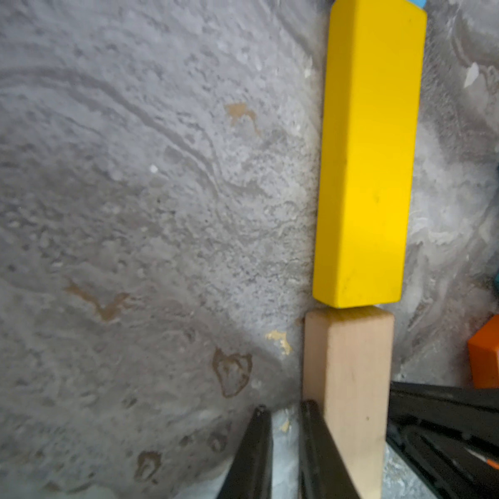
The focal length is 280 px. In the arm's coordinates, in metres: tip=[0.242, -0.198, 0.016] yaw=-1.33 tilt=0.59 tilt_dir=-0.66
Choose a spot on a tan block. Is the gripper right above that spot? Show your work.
Tan block: pixel (348, 381)
Where the gripper would land: (282, 407)
Offset right in the picture ≈ 0.015 m
Offset up in the picture ≈ 0.013 m
Picture right, in the arm's axes = (cos(yaw), sin(yaw)) = (cos(-1.33), sin(-1.33)) = (0.238, -0.971)
Picture up, in the arm's axes = (-sin(yaw), cos(yaw)) = (0.971, 0.238)
Move = offset right × picture right + offset up × picture up = 0.015 × (0.238, -0.971) + 0.013 × (0.971, 0.238) = (0.016, -0.011) m
Target = tip + move = (0.242, -0.198) + (0.016, -0.011) = (0.258, -0.209) m
Distance to move = √(0.016² + (-0.011)²) = 0.019 m
Lined up (within 0.02 m)? 0.019 < 0.02, so yes
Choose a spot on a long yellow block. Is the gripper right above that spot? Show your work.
Long yellow block: pixel (369, 151)
Where the gripper would land: (282, 407)
Offset right in the picture ≈ 0.021 m
Offset up in the picture ≈ 0.079 m
Picture right, in the arm's axes = (cos(yaw), sin(yaw)) = (cos(-1.33), sin(-1.33)) = (0.238, -0.971)
Picture up, in the arm's axes = (-sin(yaw), cos(yaw)) = (0.971, 0.238)
Move = offset right × picture right + offset up × picture up = 0.021 × (0.238, -0.971) + 0.079 × (0.971, 0.238) = (0.082, -0.002) m
Target = tip + move = (0.242, -0.198) + (0.082, -0.002) = (0.324, -0.200) m
Distance to move = √(0.082² + (-0.002)²) = 0.082 m
Lined up (within 0.02 m)? 0.082 ≥ 0.02, so no
